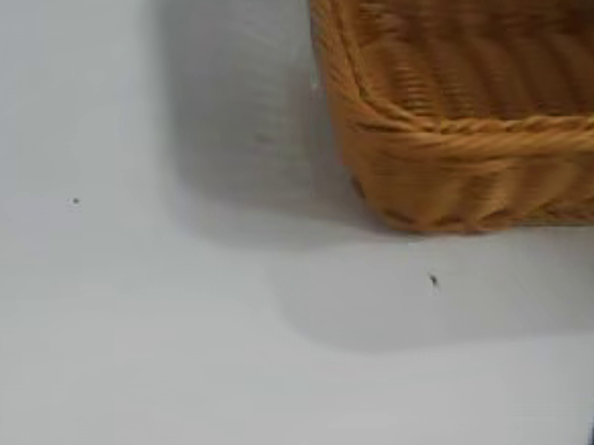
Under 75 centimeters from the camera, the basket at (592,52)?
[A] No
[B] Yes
B
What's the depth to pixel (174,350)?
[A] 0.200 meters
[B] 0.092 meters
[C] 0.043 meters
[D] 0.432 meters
D
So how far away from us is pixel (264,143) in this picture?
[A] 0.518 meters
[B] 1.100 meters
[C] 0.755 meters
A
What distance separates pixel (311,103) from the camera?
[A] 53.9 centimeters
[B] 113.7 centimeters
A
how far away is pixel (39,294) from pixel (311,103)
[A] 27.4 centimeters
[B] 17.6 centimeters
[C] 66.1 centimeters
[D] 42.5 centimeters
B
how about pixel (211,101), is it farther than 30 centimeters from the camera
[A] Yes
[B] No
A
